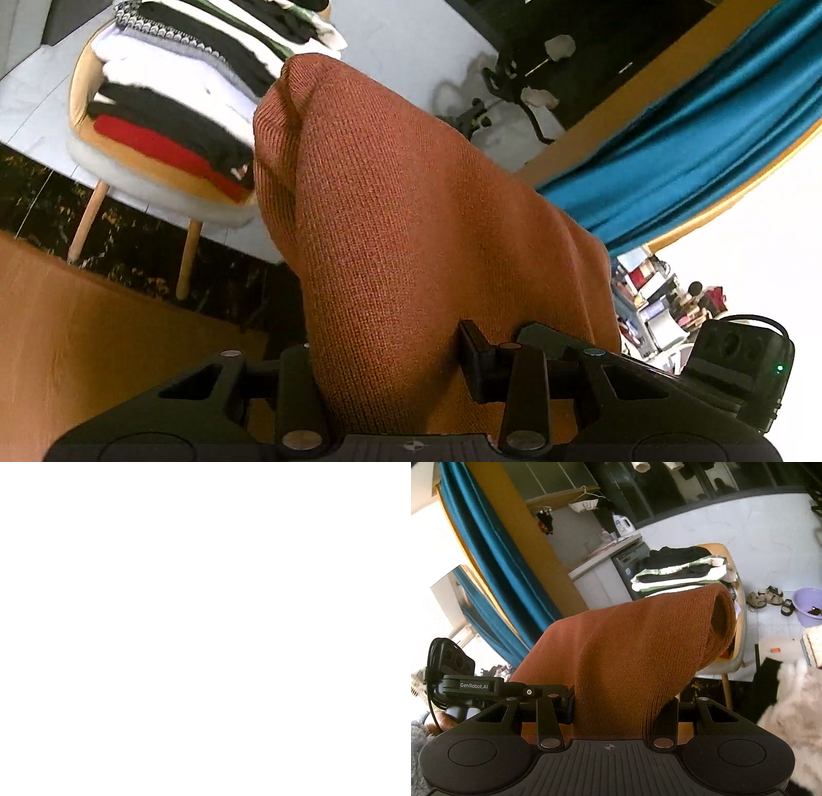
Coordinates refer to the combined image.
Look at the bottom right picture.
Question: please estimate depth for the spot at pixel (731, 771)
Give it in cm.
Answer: 3.9 cm.

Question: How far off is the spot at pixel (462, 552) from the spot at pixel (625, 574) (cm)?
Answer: roughly 159.7 cm

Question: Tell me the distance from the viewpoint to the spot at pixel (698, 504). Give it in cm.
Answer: About 140.5 cm.

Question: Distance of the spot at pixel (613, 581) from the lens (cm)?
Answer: The camera is 184.5 cm from the spot at pixel (613, 581).

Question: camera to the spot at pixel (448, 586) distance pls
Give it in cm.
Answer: I'd say 185.9 cm.

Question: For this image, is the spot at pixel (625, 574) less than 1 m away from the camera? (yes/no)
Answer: no

